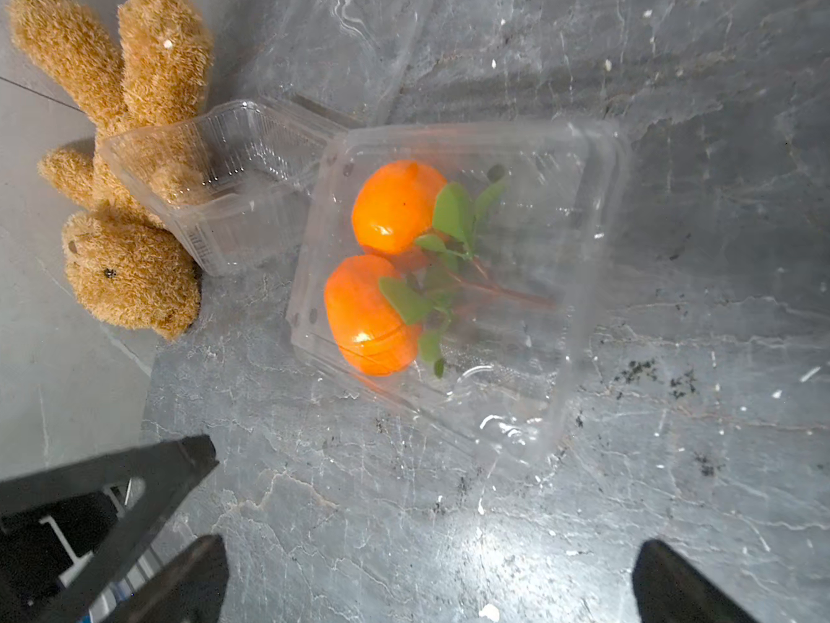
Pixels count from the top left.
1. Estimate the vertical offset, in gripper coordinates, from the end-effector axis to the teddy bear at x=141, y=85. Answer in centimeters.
up 9.7 centimeters
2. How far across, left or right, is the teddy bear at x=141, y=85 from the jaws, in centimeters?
left 26.3 centimeters
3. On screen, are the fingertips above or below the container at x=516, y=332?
below
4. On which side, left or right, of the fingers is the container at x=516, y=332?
right
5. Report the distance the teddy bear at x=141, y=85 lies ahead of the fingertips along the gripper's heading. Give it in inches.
approximately 13.8 inches
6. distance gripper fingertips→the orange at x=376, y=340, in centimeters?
approximately 11.9 centimeters
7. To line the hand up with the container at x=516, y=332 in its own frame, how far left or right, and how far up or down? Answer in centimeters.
right 4.4 centimeters and down 2.3 centimeters
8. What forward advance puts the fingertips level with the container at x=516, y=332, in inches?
approximately 5.7 inches
